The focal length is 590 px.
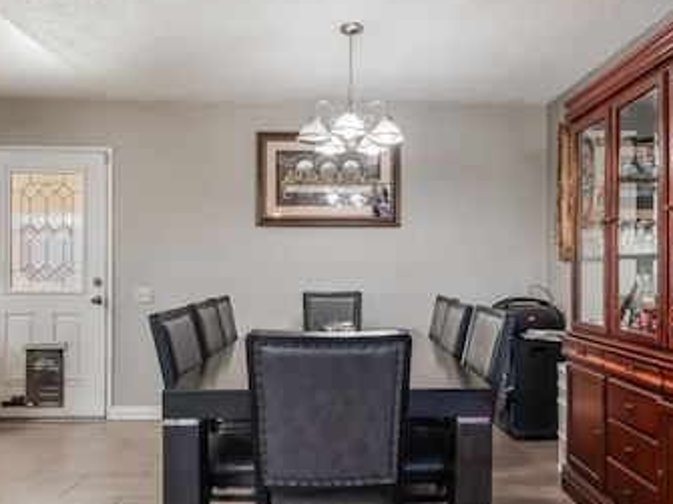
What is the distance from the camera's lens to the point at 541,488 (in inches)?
123

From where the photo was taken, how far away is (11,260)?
15.7 ft

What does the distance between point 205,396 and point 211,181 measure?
312 centimetres

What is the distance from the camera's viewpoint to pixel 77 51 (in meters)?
3.71

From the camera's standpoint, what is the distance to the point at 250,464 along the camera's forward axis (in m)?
2.01

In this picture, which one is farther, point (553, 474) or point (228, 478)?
point (553, 474)

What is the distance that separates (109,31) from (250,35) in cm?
78

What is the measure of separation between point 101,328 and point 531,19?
378cm

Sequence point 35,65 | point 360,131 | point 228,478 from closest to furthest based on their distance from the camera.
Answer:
1. point 228,478
2. point 360,131
3. point 35,65

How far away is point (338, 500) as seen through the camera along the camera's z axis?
1.69m

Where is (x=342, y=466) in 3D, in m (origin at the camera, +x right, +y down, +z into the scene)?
(0.02, 0.61, 1.64)

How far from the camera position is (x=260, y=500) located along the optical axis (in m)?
1.65

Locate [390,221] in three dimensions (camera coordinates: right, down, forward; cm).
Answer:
(44, -23, 471)

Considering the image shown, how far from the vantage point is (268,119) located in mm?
4778

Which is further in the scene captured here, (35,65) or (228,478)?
(35,65)

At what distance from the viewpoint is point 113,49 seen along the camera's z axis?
12.1 feet

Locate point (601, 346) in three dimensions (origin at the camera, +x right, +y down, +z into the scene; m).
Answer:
(1.23, 0.44, 2.67)

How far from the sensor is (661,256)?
7.40 ft

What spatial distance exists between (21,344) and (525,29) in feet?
14.1

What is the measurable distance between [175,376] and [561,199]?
328 centimetres

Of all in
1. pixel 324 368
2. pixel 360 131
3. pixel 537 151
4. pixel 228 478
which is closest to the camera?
pixel 324 368

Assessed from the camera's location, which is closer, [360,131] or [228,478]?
[228,478]

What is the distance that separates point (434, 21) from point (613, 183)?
1.27 meters
